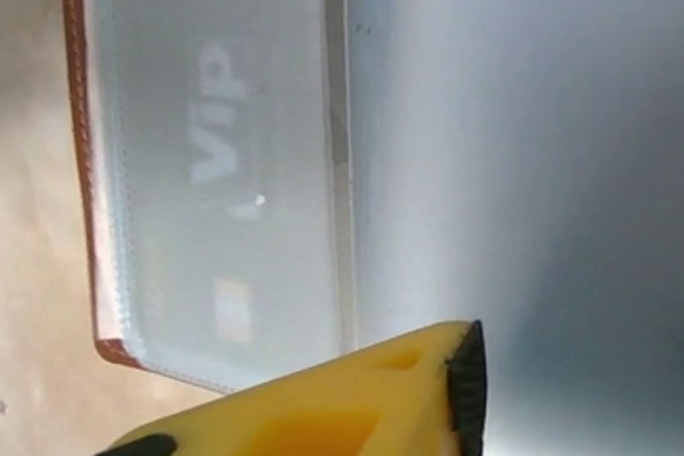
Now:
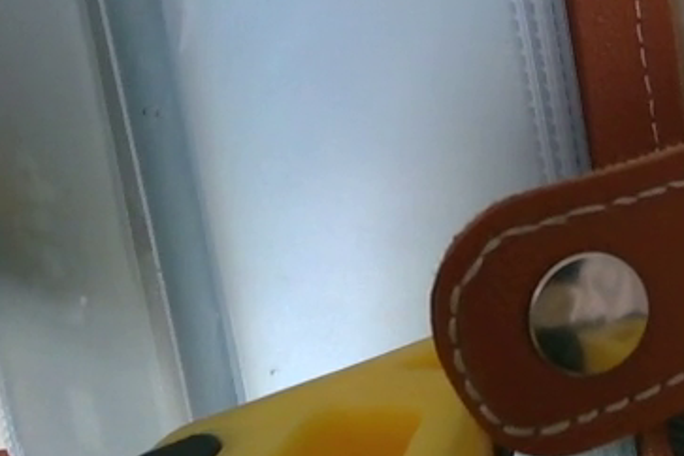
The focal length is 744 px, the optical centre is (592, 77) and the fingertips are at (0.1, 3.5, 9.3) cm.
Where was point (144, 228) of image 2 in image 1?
[344, 141]
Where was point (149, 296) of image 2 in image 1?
[337, 208]
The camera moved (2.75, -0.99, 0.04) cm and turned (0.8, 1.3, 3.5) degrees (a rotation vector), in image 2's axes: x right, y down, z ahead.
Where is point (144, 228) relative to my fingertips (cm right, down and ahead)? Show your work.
In image 1: (344, 141)
Lens distortion: small
With the camera's turn undone = (344, 141) rotated by (-0.8, -1.3, -3.5) degrees = (329, 168)
Shift in x = 329 - 144 = 185 px
Pixels from centre = 329 - 592 = -263 px
Depth = (focal length × move right - pixels from centre × move ahead) / shift = (744 × 2.75 - (-263) × 0.04) / 185 = (2046 - (-10.52)) / 185 = 2056.52 / 185 = 11.1 cm
Right of the camera = (x - centre x) × depth / focal length = (144 - 592) × 11.1 / 744 = -6.7 cm
Down from the camera = (y - centre y) × depth / focal length = (228 - 77) × 11.1 / 744 = 2.3 cm
Offset = (right, down, depth) - fingertips = (-6.7, 2.3, 11.1) - (0.1, 3.5, 9.3) = (-6.8, -1.2, 1.8) cm
Between the fingers? no
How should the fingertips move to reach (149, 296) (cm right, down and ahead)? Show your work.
In image 1: (337, 208)
Lens distortion: small
With the camera's turn undone = (337, 208) rotated by (-0.8, -1.3, -3.5) degrees = (326, 236)
Shift in x = 326 - 149 = 177 px
Pixels from centre = 326 - 592 = -266 px
Depth = (focal length × move right - pixels from centre × move ahead) / shift = (744 × 2.75 - (-266) × 0.04) / 177 = (2046 - (-10.64)) / 177 = 2056.64 / 177 = 11.6 cm
Right of the camera = (x - centre x) × depth / focal length = (149 - 592) × 11.6 / 744 = -6.9 cm
Down from the camera = (y - centre y) × depth / focal length = (296 - 77) × 11.6 / 744 = 3.4 cm
Offset = (right, down, depth) - fingertips = (-6.9, 3.4, 11.6) - (0.1, 3.5, 9.3) = (-7.0, -0.1, 2.3) cm
Between the fingers? no
